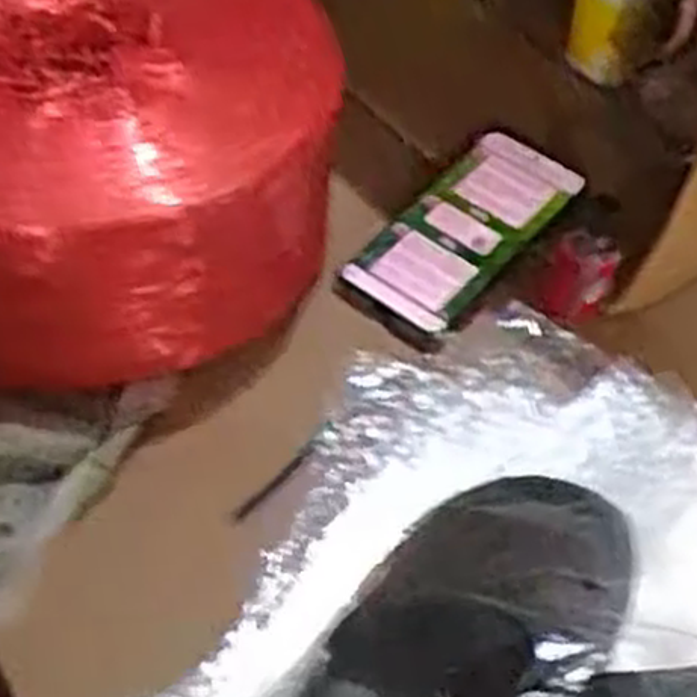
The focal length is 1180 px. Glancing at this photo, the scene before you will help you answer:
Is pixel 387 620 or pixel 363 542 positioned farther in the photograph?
pixel 363 542

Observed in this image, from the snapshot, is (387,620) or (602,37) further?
(602,37)

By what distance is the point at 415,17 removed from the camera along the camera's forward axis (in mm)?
911

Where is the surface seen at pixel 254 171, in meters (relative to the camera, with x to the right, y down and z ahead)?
(-0.044, -0.083, 0.564)

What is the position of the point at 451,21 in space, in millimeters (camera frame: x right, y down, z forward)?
(76, -241, 903)

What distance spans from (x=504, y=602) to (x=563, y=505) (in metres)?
0.10

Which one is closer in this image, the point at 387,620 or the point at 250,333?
the point at 387,620

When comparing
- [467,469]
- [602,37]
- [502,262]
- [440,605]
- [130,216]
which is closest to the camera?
[440,605]

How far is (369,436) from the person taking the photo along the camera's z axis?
2.053 feet

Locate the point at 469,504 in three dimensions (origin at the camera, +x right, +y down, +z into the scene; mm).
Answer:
(56, 72, 546)

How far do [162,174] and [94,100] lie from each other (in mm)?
60

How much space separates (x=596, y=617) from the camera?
1.494 ft

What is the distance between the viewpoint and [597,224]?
2.201ft

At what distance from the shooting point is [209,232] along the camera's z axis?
56.9 cm

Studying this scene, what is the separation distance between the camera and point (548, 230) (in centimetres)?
70.6

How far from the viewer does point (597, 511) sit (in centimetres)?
54.2

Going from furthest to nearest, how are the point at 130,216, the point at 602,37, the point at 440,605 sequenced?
the point at 602,37
the point at 130,216
the point at 440,605

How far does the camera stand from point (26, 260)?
1.867 ft

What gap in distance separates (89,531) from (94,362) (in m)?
0.15

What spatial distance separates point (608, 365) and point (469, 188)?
0.16 m

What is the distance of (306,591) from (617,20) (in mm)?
466

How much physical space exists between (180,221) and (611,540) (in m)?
0.24

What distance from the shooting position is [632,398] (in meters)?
0.62
